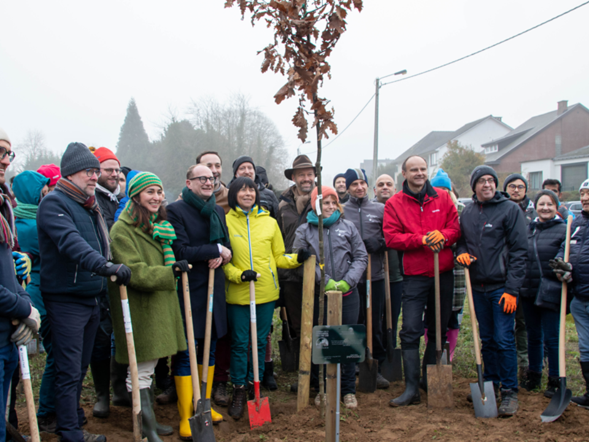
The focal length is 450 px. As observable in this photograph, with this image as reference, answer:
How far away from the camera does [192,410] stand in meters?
3.80

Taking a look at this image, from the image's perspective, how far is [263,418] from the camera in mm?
3983

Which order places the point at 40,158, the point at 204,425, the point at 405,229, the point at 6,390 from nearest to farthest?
the point at 6,390, the point at 204,425, the point at 405,229, the point at 40,158

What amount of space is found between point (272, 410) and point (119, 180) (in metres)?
3.02

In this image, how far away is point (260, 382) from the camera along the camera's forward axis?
514 centimetres

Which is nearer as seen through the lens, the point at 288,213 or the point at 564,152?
the point at 288,213

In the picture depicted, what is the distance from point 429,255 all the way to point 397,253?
983mm

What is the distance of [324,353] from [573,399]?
296cm

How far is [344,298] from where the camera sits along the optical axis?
4520 millimetres

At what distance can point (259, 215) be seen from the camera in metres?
4.51

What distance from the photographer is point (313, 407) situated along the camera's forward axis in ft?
14.1

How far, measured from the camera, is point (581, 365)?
4.56 metres

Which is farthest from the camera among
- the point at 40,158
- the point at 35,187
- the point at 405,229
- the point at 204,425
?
the point at 40,158

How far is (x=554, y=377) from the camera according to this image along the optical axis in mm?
4851

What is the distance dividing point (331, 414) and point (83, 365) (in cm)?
192

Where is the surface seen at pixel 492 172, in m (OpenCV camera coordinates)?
(1.99, -0.49, 4.68)

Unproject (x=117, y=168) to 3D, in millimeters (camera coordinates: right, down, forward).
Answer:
(-1814, -537, 4548)

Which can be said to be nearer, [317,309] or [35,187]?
[35,187]

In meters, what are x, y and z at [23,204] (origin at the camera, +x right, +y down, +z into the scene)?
(-2.48, -0.15, 4.02)

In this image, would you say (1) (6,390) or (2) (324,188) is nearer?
(1) (6,390)

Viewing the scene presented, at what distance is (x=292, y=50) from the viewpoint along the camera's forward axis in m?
3.15

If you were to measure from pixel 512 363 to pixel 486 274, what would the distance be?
88cm

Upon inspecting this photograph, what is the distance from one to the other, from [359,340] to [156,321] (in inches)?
63.4
